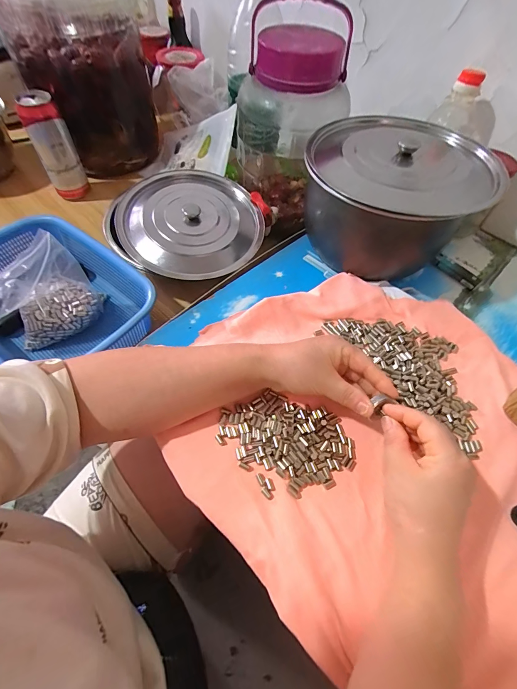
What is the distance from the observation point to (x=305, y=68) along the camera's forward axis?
41.4cm

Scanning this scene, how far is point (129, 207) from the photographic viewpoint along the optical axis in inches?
19.99

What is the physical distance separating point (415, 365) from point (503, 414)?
106 millimetres

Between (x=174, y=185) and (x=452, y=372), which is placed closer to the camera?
(x=452, y=372)

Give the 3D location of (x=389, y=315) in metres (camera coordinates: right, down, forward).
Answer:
(0.172, -0.038, 0.415)

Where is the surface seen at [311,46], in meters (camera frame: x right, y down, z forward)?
(0.067, -0.377, 0.402)

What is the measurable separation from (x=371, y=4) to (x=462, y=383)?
576 mm

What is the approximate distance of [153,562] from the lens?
412mm

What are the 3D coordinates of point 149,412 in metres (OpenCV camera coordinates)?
(-0.102, 0.063, 0.296)

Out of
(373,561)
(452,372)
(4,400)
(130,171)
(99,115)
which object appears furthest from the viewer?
(130,171)

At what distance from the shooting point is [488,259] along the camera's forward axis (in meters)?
0.507

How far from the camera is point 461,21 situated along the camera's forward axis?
430 millimetres

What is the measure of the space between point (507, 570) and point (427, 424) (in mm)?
157

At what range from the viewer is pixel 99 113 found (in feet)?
2.069

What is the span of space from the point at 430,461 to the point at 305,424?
4.70 inches

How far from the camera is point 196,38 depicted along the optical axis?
77.0 centimetres

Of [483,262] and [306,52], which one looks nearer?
[306,52]

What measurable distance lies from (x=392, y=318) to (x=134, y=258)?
0.366 m

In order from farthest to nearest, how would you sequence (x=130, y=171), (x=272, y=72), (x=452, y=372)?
(x=130, y=171) > (x=272, y=72) > (x=452, y=372)

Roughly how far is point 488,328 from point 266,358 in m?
0.325

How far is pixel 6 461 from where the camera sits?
22.8 cm

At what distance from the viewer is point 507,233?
1.727ft
